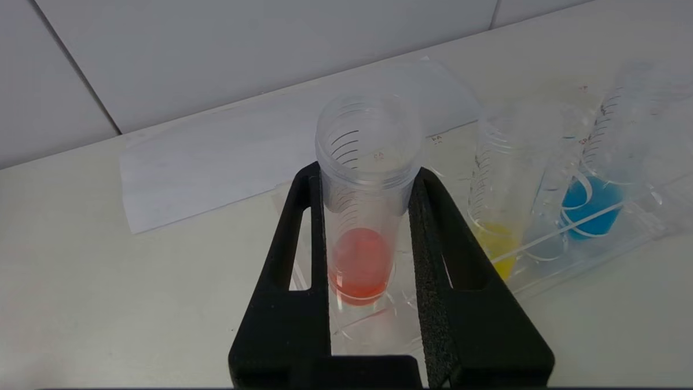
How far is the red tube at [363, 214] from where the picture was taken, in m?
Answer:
0.118m
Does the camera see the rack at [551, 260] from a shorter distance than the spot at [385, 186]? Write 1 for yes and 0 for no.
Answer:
0
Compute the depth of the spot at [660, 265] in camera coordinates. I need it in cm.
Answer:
24.5cm
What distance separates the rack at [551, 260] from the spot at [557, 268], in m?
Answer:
0.006m
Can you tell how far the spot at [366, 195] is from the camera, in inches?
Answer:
4.4in
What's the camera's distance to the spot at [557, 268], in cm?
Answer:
24.2cm
